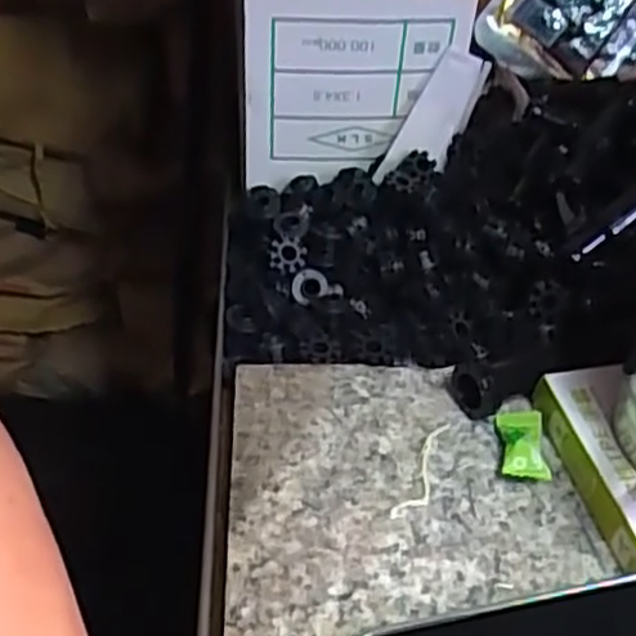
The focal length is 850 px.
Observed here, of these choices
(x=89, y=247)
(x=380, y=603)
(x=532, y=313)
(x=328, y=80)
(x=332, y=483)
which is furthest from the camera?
(x=89, y=247)

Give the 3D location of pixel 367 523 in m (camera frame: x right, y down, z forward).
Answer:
(0.019, 0.078, 0.323)

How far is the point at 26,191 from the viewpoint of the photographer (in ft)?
3.566

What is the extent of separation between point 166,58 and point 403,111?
0.529 meters

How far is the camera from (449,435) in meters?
0.355

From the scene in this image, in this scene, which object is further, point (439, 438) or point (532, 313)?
point (532, 313)

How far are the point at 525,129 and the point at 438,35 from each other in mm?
70

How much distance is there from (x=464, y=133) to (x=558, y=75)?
73 millimetres

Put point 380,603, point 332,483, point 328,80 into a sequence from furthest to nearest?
point 328,80, point 332,483, point 380,603

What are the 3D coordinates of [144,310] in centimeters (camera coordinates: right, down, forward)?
(-26.9, -1.1, 132.1)

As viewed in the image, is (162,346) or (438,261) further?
(162,346)

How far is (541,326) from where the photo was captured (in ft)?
1.299

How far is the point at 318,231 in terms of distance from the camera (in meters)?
0.439

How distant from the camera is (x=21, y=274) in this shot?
4.101 ft

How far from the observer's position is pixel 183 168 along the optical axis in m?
0.970

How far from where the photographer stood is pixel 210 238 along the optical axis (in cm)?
108.0

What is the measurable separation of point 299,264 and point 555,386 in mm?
141

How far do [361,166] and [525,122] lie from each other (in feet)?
0.299

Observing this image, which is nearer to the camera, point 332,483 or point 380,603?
point 380,603

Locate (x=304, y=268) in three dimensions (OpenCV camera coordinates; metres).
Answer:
(-0.007, -0.025, 0.428)

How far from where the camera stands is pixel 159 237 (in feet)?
3.662

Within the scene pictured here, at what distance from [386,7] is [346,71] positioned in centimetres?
3.9

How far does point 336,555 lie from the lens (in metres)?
0.313
